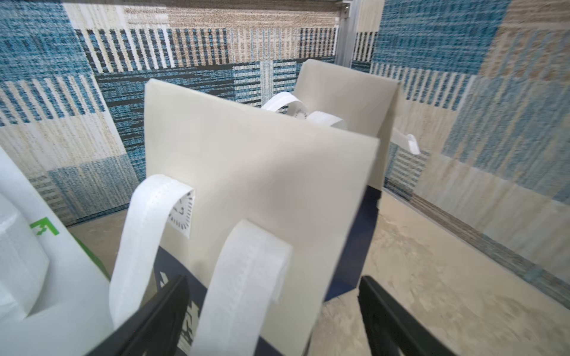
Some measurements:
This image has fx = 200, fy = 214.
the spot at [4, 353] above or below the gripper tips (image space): Below.
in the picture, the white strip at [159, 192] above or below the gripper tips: Above.
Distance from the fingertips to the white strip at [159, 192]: 3 in.
